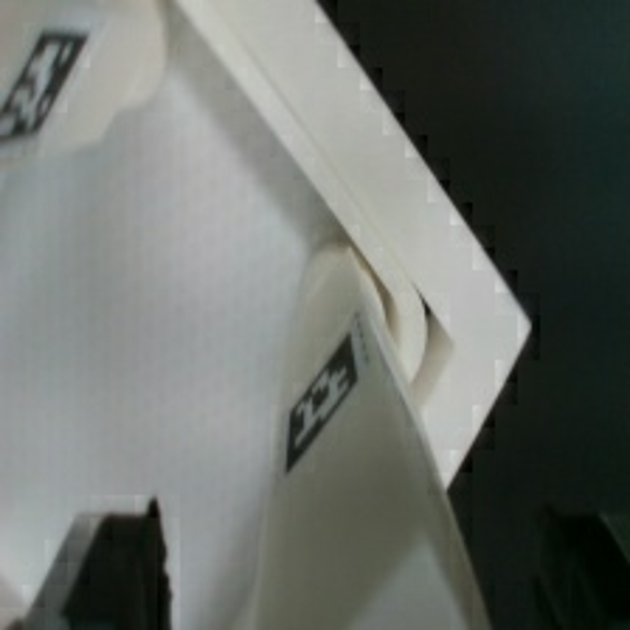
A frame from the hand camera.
Guess how far the leg at pixel (367, 423) is from the lens. Roughly is fine. Say it as you would aloud. -> eight centimetres
What is the distance between the camera and the surface at (597, 397)? Roughly is fine. Say it as you would aloud. -> twenty centimetres
Tell me if the surface at (71, 479) is beyond 30 centimetres from the camera. -> no
How far does the camera sit from the surface at (521, 237)? Roughly is fine. Say it as you would aloud. -> nineteen centimetres
